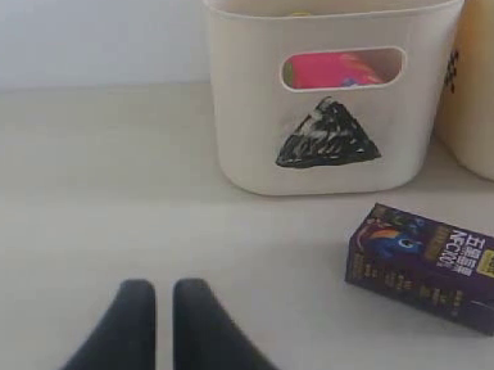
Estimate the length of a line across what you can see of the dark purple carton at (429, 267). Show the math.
Actual size ≈ 5.5 cm
Endpoints: (415, 306), (446, 224)
Size in pixels = √((446 - 415)² + (306 - 224)²) = 88 px
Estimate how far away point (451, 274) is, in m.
0.356
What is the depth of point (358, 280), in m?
0.393
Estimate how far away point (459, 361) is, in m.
0.344
